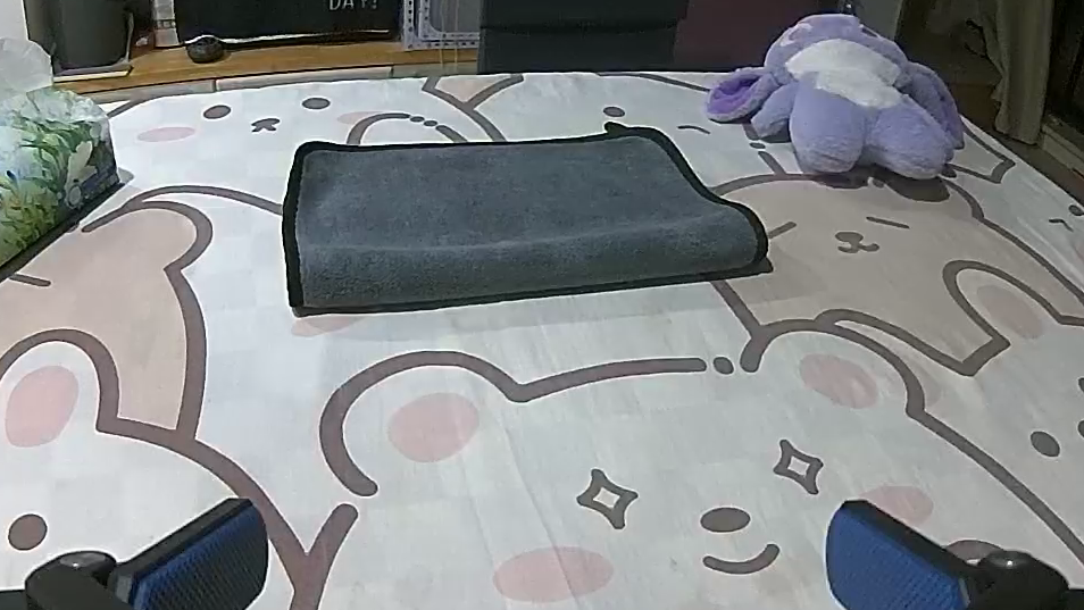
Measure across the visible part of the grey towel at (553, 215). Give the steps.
Real span ≈ 30.4 cm
Edges: (283, 230), (741, 206)
Span in the image = √((741 - 283)² + (230 - 206)²) = 459 px
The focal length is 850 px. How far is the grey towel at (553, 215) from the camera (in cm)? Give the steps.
Distance = focal length × real span / span in the image = 850 × 30.4 / 459 = 56.3 cm
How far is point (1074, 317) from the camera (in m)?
0.543
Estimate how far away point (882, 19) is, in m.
2.514
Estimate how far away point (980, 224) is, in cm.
64.4
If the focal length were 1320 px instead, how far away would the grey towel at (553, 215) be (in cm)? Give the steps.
Distance = focal length × real span / span in the image = 1320 × 30.4 / 459 = 87.4 cm
